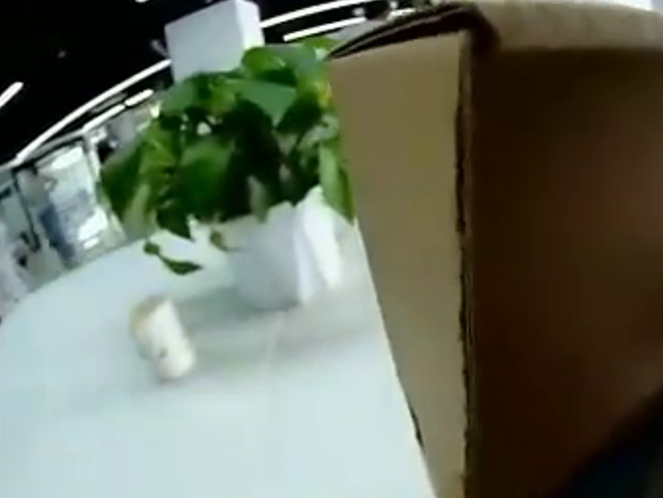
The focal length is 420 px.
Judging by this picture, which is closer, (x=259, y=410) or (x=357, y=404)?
(x=357, y=404)

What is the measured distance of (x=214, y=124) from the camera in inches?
15.46

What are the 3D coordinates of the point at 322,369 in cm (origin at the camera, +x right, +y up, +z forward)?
(-1.1, -11.2, 38.3)

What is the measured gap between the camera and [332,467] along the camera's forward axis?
0.276 metres

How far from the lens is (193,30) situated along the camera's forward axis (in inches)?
186.87

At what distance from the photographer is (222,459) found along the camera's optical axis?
317 mm

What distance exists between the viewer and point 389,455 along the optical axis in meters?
0.270

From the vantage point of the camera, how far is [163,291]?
705mm

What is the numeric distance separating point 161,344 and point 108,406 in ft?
0.437

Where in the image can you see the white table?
(108, 483)

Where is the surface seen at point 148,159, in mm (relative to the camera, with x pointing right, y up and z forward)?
(-173, 86, 354)

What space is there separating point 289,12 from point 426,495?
667.8 cm

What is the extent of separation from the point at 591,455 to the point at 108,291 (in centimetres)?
94.4

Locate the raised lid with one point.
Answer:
(599, 228)

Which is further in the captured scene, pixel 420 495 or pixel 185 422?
pixel 185 422

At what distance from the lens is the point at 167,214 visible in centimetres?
41.4

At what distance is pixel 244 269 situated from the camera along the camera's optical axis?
0.486 m

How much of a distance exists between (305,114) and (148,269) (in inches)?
23.80

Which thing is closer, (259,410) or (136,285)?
(259,410)
